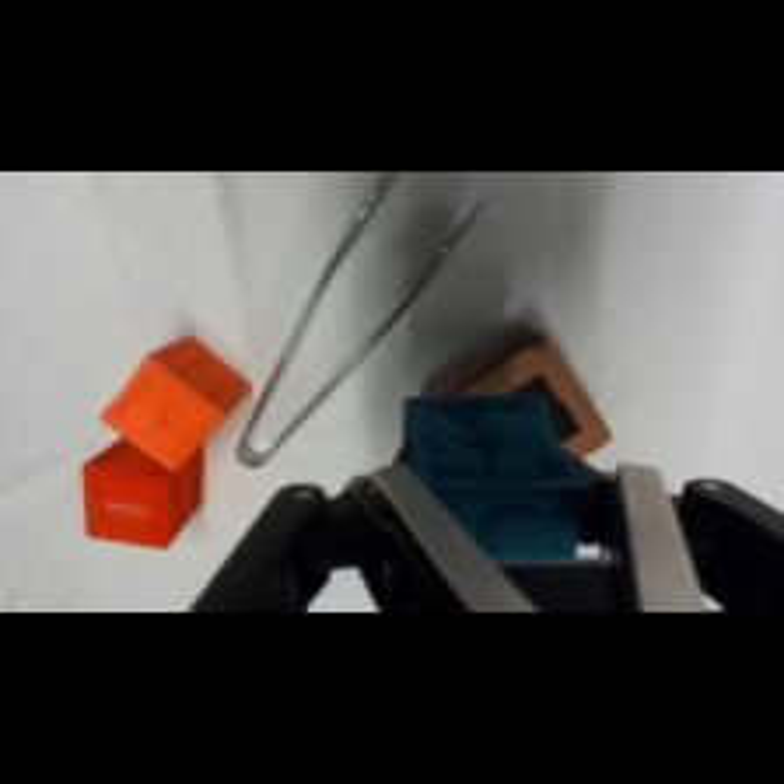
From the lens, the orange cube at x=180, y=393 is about 9.8 inches away.
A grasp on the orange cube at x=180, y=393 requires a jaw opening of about 2.8 inches.
